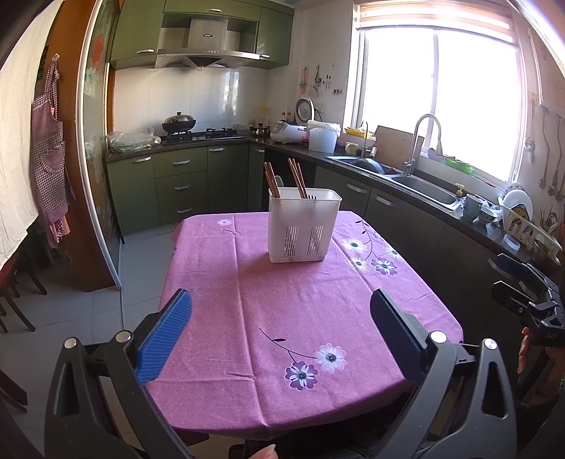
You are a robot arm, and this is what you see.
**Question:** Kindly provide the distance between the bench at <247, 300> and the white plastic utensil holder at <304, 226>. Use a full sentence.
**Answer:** The Euclidean distance from the bench at <247, 300> to the white plastic utensil holder at <304, 226> measures 19 cm.

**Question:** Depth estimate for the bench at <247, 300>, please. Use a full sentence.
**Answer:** The range from the camera to the bench at <247, 300> is 38 cm.

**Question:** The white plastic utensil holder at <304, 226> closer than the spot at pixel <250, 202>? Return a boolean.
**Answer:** true

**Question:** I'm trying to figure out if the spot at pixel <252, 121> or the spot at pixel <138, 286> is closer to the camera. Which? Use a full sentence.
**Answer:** Of the spot at pixel <252, 121> and the spot at pixel <138, 286>, the lower depth value goes to the spot at pixel <138, 286>.

